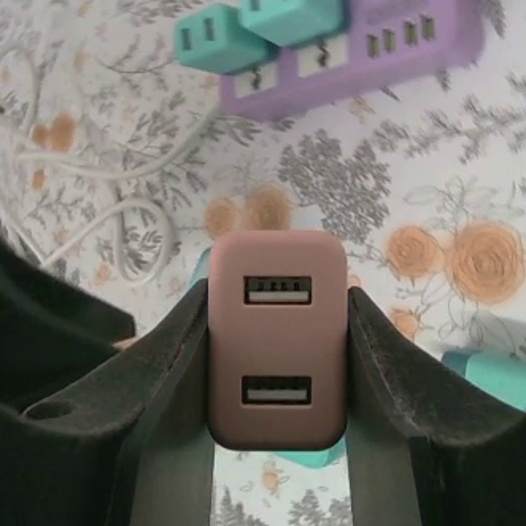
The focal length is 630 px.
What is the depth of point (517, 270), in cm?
29.7
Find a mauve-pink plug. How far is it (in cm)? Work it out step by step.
Position in the image: (275, 347)
Edges: (210, 340), (345, 340)
Span in the image = 345 - 210 = 135 px
Physical span ≈ 2.4 cm
Distance = focal length · physical span / span in the image = 630 · 2.4 / 135 = 11.2 cm
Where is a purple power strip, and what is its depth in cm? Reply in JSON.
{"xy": [375, 32], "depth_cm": 32.0}
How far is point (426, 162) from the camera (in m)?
0.331
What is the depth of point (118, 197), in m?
0.505
